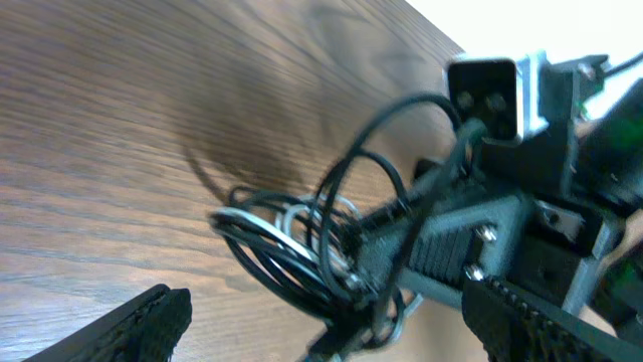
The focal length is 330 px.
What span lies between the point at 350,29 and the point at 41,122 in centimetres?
28.7

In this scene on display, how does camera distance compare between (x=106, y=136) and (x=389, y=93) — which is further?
(x=389, y=93)

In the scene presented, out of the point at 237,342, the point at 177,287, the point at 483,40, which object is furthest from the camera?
the point at 483,40

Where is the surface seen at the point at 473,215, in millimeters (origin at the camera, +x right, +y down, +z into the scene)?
(65, 15, 141)

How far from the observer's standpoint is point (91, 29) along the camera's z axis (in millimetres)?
196

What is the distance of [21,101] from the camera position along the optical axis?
0.570 feet

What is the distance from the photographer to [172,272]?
0.219 m

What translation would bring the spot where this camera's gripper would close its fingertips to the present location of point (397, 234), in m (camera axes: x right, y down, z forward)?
(0.031, -0.012, 0.040)

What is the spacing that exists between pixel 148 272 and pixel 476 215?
19.8 centimetres

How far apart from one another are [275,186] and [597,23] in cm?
49.6

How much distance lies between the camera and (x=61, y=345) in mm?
58

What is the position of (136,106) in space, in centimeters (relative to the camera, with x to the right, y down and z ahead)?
(-12.2, -4.9, 21.0)

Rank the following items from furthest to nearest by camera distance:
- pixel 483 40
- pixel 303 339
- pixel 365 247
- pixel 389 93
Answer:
pixel 483 40
pixel 389 93
pixel 303 339
pixel 365 247

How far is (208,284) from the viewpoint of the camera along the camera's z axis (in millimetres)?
235

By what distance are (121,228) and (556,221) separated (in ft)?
0.782

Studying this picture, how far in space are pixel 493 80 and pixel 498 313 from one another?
10.6cm

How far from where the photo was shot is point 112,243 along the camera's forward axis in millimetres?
197

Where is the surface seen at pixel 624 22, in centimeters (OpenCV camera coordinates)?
(40.5, -21.5, 43.8)

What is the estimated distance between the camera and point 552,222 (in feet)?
0.488

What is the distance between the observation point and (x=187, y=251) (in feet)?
0.744

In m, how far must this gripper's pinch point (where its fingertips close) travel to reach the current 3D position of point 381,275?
0.049

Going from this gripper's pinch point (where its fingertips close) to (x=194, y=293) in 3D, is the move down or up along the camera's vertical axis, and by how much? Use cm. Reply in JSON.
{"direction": "down", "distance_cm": 4.4}

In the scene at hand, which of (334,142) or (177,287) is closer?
(177,287)

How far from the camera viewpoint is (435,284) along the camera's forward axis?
14.6 cm

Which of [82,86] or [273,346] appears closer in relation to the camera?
[82,86]

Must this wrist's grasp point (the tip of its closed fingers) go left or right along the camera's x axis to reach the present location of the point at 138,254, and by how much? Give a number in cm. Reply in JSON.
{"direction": "left", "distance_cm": 11.8}

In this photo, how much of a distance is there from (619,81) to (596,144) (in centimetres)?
3.8
